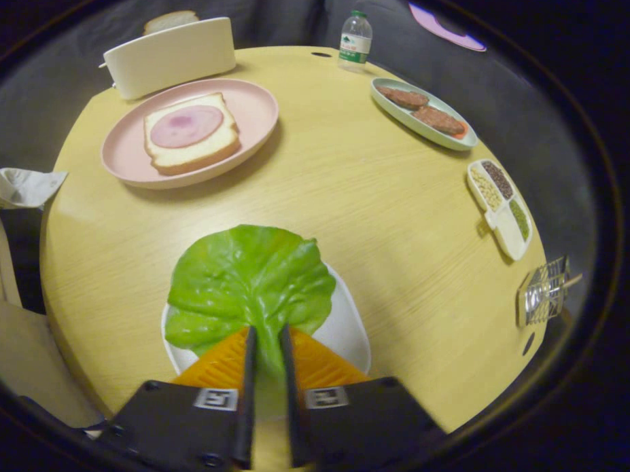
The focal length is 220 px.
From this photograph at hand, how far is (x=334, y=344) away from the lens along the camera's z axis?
0.464ft

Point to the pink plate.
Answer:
(253,113)

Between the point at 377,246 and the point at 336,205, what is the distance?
0.183 ft

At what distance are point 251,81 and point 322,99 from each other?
0.132 meters

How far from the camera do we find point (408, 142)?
25.4 centimetres

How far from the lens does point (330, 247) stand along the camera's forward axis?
183 millimetres

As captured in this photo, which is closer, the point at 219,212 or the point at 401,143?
the point at 219,212

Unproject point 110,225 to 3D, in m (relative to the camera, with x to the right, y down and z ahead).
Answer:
(-0.191, -0.015, 0.145)

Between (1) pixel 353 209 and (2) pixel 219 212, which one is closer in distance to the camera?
(2) pixel 219 212

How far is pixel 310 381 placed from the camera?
0.079 m

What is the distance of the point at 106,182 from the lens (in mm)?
159

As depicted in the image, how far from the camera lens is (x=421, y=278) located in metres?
0.188

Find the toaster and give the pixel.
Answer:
[170,58]

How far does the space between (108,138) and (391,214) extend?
325 mm

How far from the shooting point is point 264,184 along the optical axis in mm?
194

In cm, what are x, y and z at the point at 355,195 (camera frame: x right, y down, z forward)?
(3.9, -4.4, 20.8)

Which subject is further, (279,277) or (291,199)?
(291,199)

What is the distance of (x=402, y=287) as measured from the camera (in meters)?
0.182

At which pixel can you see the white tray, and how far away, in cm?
[351, 323], 15.0 cm

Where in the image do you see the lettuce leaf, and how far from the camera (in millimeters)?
[249, 281], 137 millimeters

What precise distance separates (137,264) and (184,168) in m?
0.105
